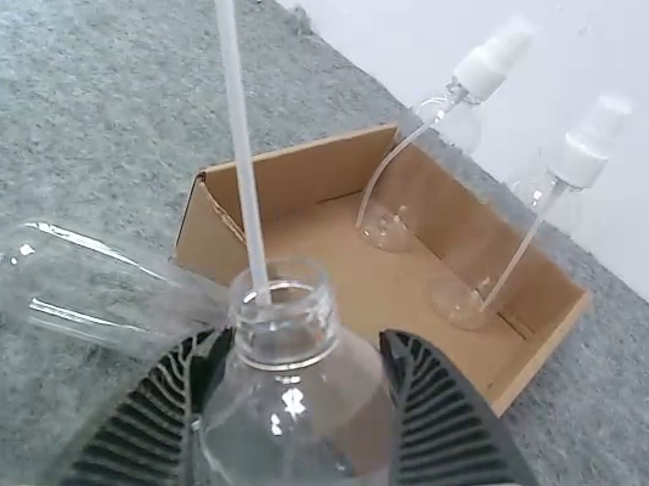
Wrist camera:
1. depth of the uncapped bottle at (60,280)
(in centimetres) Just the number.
23.9
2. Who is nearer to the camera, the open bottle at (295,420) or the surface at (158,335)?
open bottle at (295,420)
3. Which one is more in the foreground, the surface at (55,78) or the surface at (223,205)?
surface at (223,205)
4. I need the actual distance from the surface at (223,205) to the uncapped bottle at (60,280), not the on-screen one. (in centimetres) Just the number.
8.0
